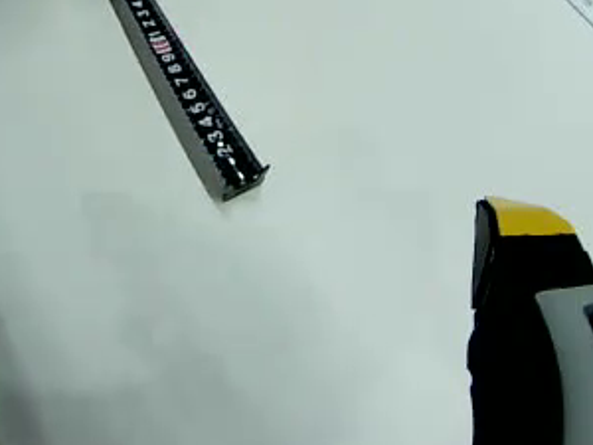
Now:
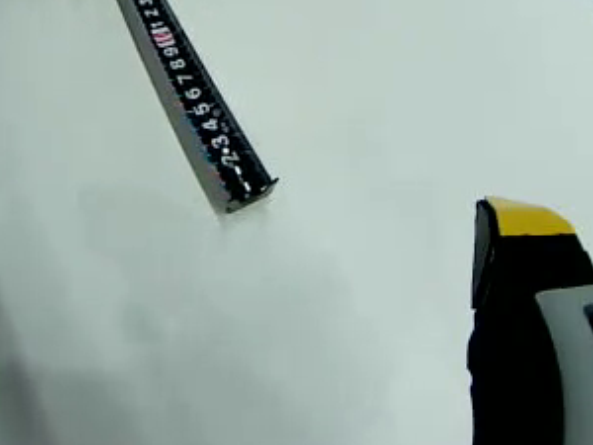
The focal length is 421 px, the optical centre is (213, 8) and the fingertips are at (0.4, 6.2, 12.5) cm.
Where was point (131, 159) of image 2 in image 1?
[134, 156]
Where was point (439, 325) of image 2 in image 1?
[434, 324]
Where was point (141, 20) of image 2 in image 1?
[139, 30]
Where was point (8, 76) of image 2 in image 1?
[15, 83]
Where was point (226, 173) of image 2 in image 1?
[222, 163]
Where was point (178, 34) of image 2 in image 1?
[174, 42]
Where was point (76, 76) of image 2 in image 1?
[80, 82]
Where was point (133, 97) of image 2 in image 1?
[132, 104]
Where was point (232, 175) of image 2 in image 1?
[227, 165]
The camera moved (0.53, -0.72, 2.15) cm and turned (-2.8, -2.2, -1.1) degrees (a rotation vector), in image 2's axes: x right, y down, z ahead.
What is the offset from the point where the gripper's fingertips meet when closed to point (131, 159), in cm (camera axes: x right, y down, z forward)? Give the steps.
Same point in image 1: (134, 156)
Lens distortion: small
With the camera's turn undone = (134, 156) rotated by (2.8, 2.2, 1.1) degrees = (149, 131)
Shift in y = 131 - 159 = -28 px
Pixels from centre = 131 - 8 = 123 px
Depth = (focal length * move down - pixels from centre * move ahead) / shift = (421 * (-0.72) - 123 * 2.15) / (-28) = (-303.12 - 264.45) / (-28) = -567.57 / (-28) = 20.3 cm
Right of the camera ≈ -4.2 cm
Down from the camera ≈ 7.7 cm
Offset = (right, down, depth) - fingertips = (-4.2, 7.7, 20.3) - (0.4, 6.2, 12.5) = (-4.6, 1.5, 7.8) cm
Would the fingertips close on that exact spot? no
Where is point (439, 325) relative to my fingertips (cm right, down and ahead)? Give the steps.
Same point in image 1: (434, 324)
Lens distortion: too large to triangulate
Depth ≈ 13.8 cm
Right of the camera ≈ 11.0 cm
Down from the camera ≈ 15.4 cm
Offset = (right, down, depth) - fingertips = (11.0, 15.4, 13.8) - (0.4, 6.2, 12.5) = (10.6, 9.2, 1.3) cm
Would the fingertips close on that exact spot? no
